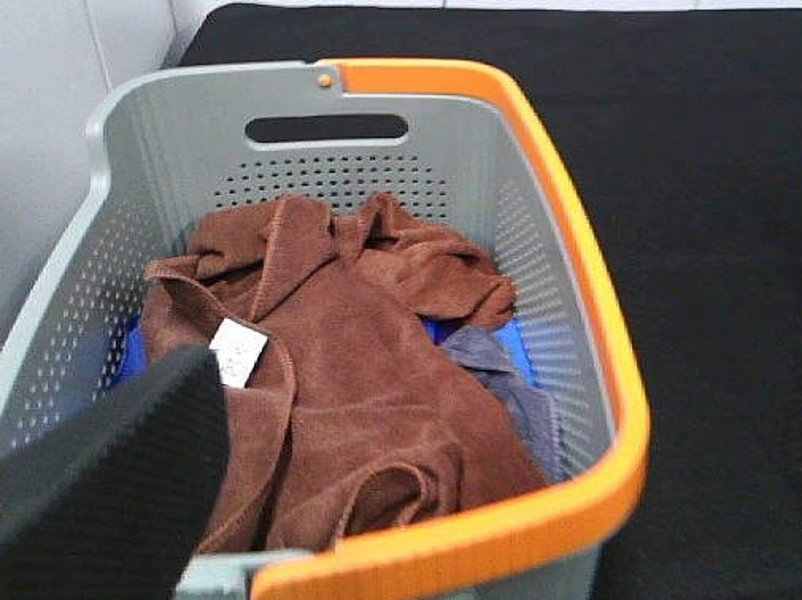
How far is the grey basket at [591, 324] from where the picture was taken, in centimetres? 35.5 cm
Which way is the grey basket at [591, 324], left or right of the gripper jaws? right
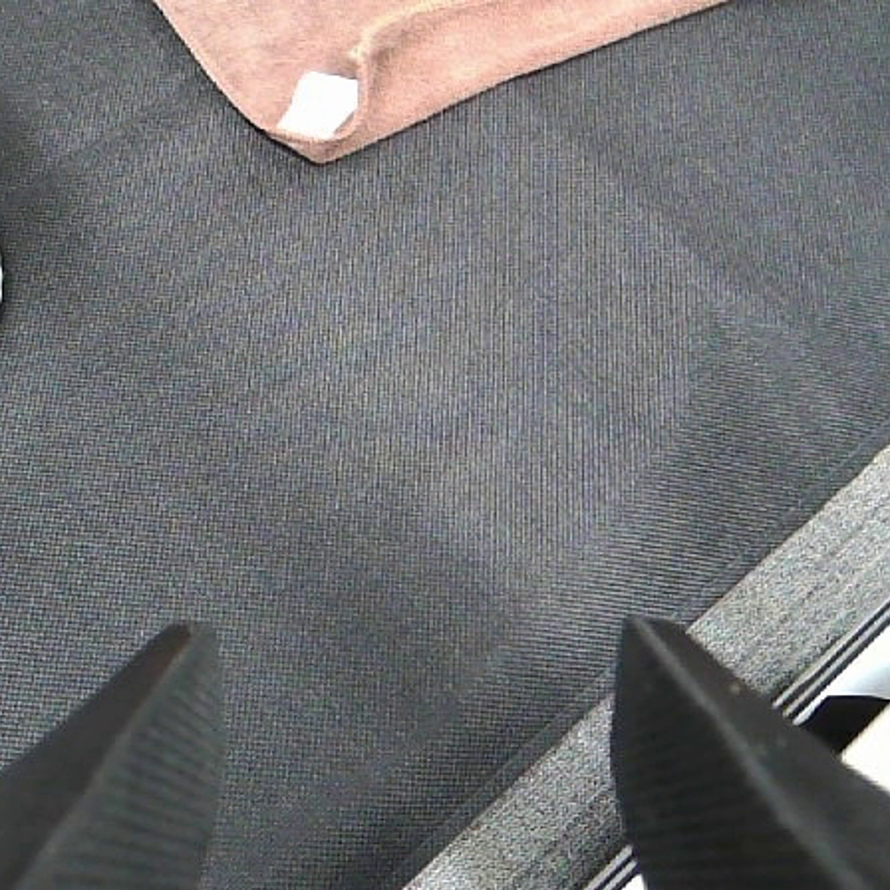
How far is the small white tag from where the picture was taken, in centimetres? 40.1 cm
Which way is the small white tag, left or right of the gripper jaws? left
